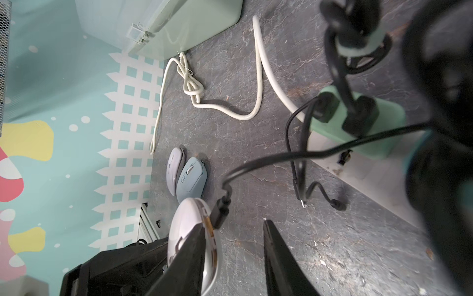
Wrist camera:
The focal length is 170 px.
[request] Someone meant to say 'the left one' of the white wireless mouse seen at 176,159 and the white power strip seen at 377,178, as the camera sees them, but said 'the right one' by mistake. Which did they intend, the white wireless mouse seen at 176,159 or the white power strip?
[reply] The white wireless mouse
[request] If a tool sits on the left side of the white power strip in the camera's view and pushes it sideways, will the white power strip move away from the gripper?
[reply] Yes
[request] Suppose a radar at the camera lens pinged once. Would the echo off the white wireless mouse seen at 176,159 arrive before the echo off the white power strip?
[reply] No
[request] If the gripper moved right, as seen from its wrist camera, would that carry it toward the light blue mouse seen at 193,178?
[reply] No
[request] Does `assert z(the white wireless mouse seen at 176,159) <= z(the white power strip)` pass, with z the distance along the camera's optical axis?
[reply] No
